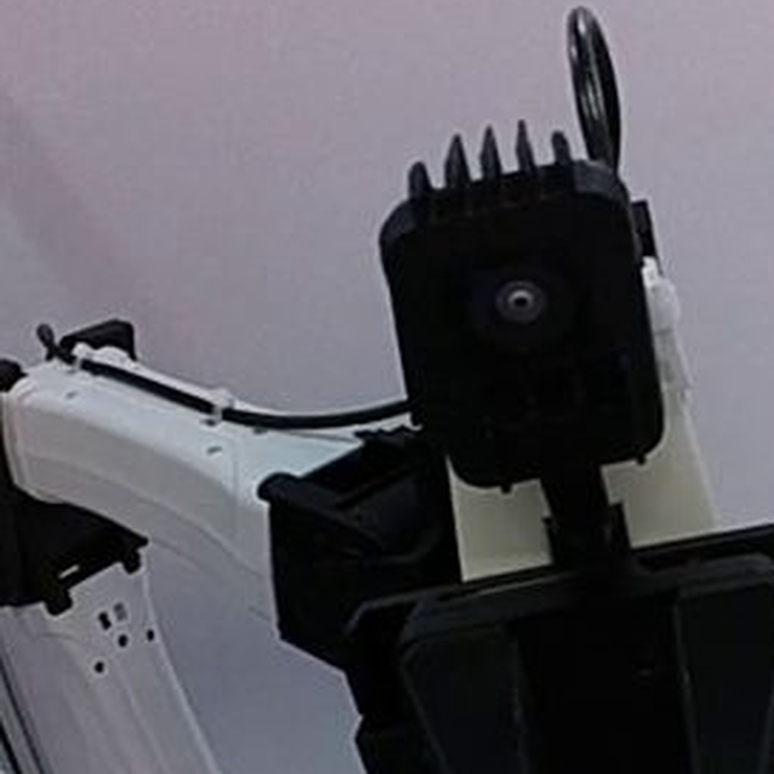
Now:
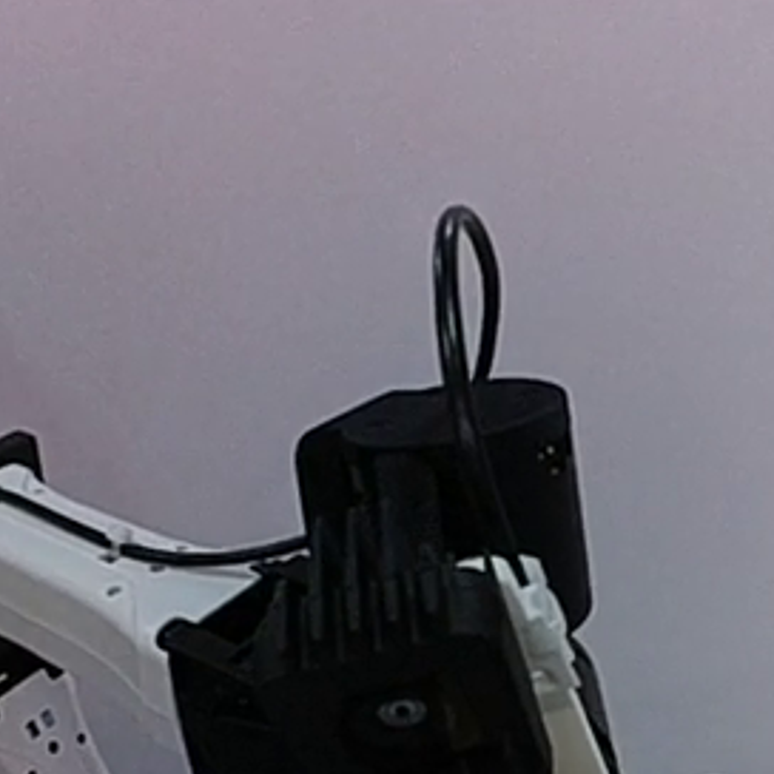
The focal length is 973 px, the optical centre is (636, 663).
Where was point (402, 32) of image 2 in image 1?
out of view
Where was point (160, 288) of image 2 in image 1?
[266, 203]
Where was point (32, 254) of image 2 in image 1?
[140, 158]
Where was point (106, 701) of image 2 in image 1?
[168, 606]
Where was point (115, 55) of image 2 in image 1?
out of view
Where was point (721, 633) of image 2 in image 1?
out of view
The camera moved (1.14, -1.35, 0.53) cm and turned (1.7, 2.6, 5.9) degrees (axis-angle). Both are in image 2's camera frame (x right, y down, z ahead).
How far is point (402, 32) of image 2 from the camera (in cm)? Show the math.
In image 1: out of view, so can't triangulate
Depth by eye ≈ 47.3 cm
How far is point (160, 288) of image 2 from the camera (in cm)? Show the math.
In image 1: (266, 203)
Lens distortion: too large to triangulate
Depth by eye ≈ 51.7 cm
